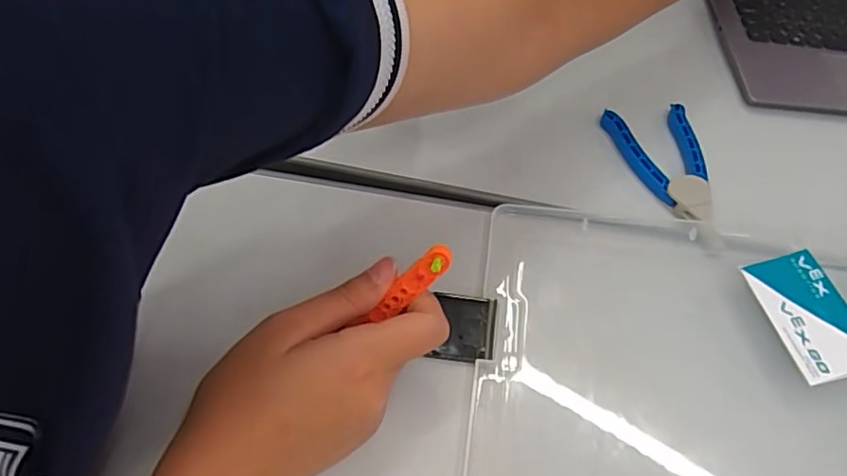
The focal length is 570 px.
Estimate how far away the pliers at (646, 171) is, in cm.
42.5
